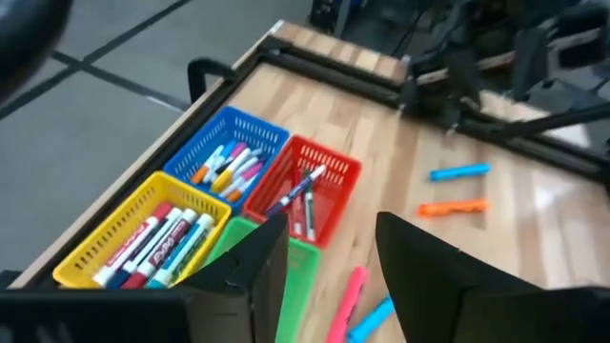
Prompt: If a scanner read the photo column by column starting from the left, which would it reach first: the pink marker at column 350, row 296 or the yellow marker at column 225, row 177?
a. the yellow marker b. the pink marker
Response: a

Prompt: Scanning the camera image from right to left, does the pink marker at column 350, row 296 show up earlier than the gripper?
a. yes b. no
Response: a

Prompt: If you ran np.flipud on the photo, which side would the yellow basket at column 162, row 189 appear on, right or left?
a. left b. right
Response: a

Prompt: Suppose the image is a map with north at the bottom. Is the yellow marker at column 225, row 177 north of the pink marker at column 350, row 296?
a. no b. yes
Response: a

